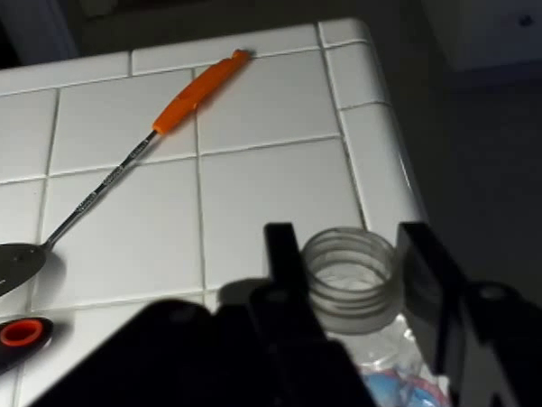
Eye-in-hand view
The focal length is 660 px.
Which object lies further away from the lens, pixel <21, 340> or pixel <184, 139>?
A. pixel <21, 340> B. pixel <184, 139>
B

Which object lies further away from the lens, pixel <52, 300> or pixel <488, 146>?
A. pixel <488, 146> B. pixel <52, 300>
A

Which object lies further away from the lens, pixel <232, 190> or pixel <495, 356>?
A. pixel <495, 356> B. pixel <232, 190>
B

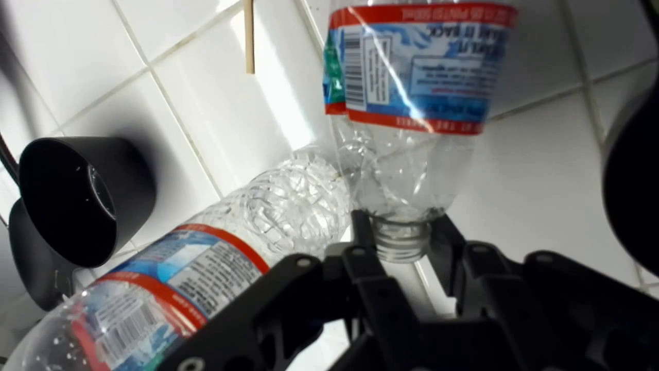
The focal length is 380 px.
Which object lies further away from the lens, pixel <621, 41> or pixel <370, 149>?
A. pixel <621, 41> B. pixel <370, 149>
A

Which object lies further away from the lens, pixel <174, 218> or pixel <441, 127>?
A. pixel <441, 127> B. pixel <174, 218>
B

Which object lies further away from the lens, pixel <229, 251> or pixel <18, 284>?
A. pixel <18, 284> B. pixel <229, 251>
A

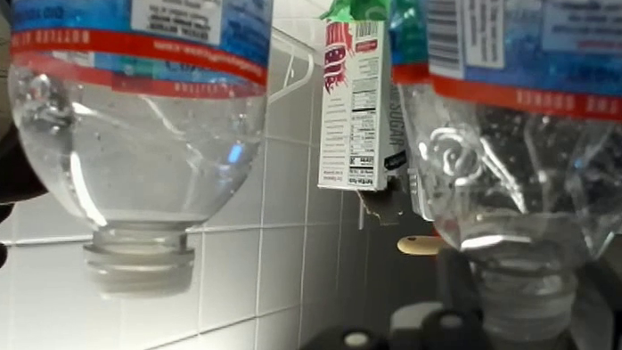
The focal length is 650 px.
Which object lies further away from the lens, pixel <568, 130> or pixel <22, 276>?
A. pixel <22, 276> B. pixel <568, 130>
A

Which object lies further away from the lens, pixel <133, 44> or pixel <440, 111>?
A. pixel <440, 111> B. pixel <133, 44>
B

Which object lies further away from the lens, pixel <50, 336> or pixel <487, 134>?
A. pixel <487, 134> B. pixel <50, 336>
B

